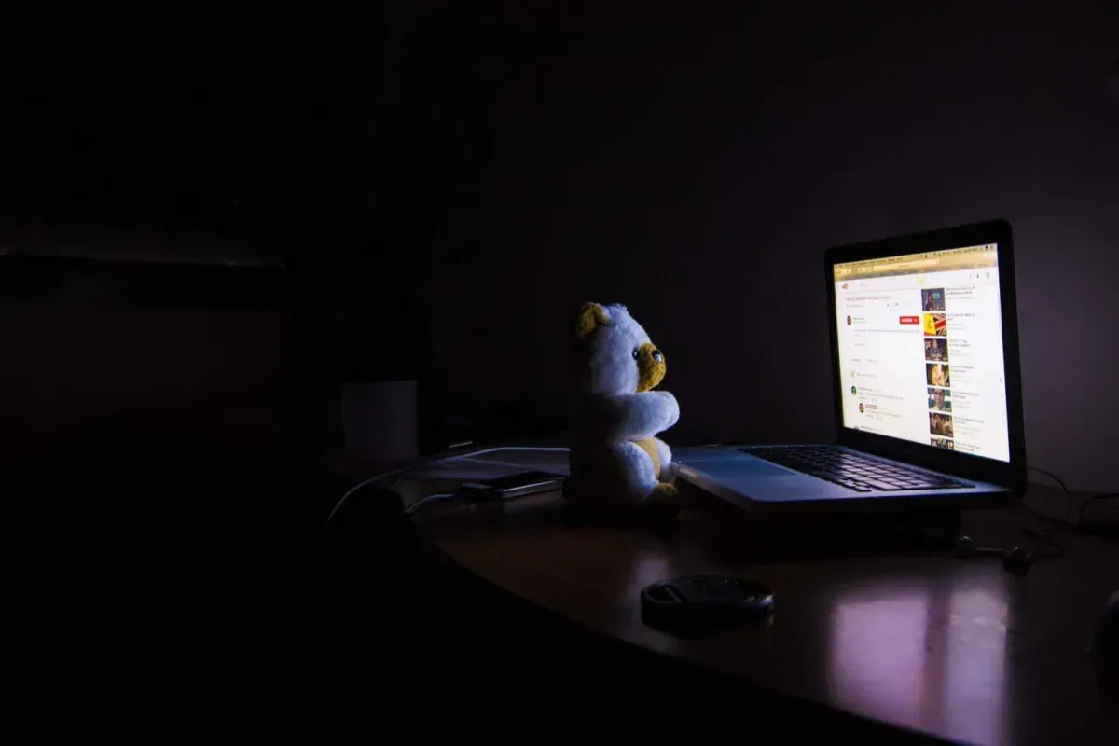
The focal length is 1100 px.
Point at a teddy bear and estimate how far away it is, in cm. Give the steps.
Pixel: (620, 417)
Endpoints: (609, 306), (628, 514)
Size in the image = sqrt((628 - 609)**2 + (514 - 306)**2) = 209 px
True size ~ 17.2 cm
Distance from the camera = focal length * true size / size in the image = 1100 * 17.2 / 209 = 90.5 cm
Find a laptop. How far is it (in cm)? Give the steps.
Pixel: (901, 385)
Endpoints: (794, 509), (1012, 237)
Size in the image = sqrt((1012 - 794)**2 + (509 - 237)**2) = 349 px
True size ~ 28.6 cm
Distance from the camera = focal length * true size / size in the image = 1100 * 28.6 / 349 = 90.1 cm
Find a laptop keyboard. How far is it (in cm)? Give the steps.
Pixel: (852, 467)
Endpoints: (739, 449), (973, 486)
Size in the image = sqrt((973 - 739)**2 + (486 - 449)**2) = 237 px
True size ~ 19.9 cm
Distance from the camera = focal length * true size / size in the image = 1100 * 19.9 / 237 = 92.4 cm
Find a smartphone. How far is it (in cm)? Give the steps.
Pixel: (513, 486)
Endpoints: (463, 491), (561, 480)
Size in the image = sqrt((561 - 463)**2 + (491 - 480)**2) = 99 px
True size ~ 9.1 cm
Distance from the camera = focal length * true size / size in the image = 1100 * 9.1 / 99 = 101.1 cm
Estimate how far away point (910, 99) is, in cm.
113.1
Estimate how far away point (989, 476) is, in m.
0.838
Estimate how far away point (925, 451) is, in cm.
91.8
